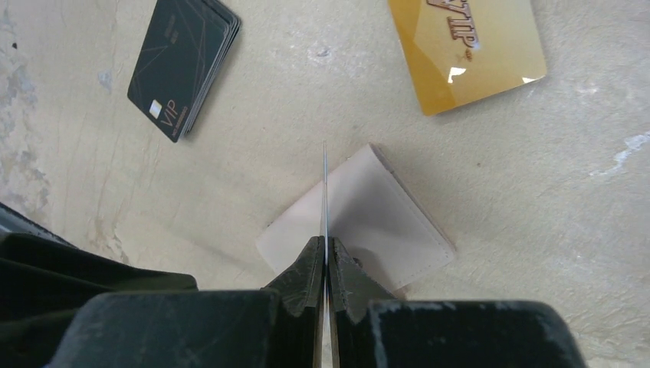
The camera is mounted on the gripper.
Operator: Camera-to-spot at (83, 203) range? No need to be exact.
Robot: 0.31 metres
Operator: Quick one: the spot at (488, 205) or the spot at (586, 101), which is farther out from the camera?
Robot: The spot at (488, 205)
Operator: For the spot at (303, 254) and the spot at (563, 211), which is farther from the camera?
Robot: The spot at (563, 211)
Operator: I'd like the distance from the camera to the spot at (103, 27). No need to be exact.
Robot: 0.24 metres
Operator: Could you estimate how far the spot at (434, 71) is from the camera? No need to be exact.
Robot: 0.16 metres
